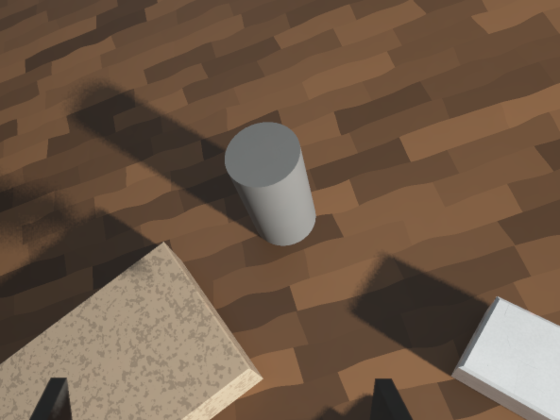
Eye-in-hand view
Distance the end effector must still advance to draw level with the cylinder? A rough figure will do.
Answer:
About 8 cm
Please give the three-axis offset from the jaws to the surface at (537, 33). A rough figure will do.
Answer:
17 cm to the right, 10 cm up, 18 cm forward
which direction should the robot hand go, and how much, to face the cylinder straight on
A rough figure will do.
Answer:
2 cm to the right, 4 cm up
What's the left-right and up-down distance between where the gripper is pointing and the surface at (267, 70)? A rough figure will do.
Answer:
3 cm to the right, 8 cm up
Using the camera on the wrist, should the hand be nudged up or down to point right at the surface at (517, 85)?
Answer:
Up
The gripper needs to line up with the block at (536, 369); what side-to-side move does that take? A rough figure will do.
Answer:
12 cm to the right
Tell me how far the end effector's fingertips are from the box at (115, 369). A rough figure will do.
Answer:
About 10 cm
